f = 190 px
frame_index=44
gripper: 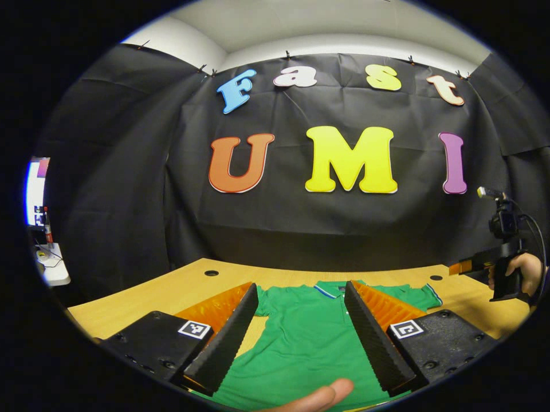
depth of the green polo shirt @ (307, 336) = 257 millimeters.
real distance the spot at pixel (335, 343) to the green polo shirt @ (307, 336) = 55 millimeters.
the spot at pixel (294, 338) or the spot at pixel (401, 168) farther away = The spot at pixel (401, 168).
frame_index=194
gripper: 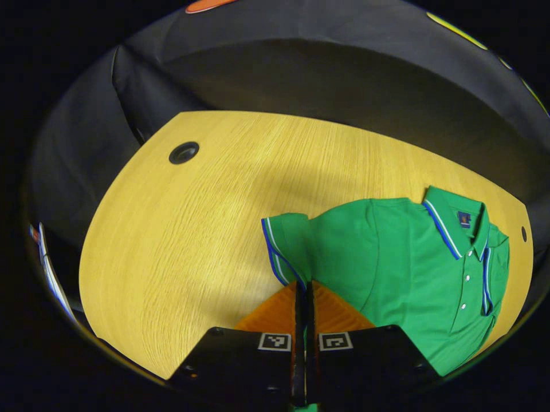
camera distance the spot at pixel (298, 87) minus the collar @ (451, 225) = 82 millimeters.
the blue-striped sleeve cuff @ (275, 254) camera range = 162 millimeters.
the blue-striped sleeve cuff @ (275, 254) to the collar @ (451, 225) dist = 228 millimeters.
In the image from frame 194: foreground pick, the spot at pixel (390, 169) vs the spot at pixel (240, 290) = The spot at pixel (240, 290).
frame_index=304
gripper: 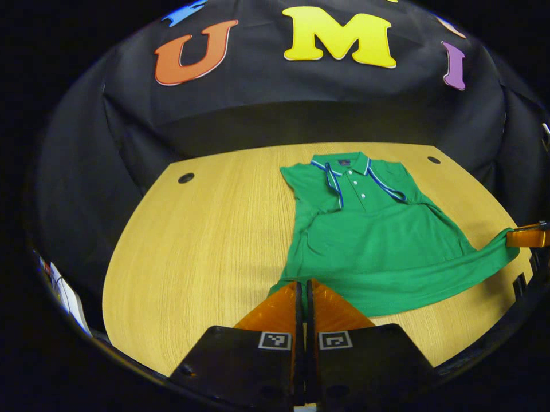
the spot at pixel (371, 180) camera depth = 373 millimeters.
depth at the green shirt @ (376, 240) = 250 millimeters.
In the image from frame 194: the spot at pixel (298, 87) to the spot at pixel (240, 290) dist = 324 millimeters.
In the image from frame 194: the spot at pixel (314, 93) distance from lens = 239 millimeters.
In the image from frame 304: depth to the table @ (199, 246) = 291 millimeters.
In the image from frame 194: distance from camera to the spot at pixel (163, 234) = 190 millimeters.
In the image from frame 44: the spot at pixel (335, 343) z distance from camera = 224 millimeters.
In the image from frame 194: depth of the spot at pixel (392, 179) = 211 millimeters.
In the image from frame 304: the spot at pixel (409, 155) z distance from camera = 460 millimeters.
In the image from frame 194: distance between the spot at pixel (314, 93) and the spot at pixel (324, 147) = 110 millimeters.
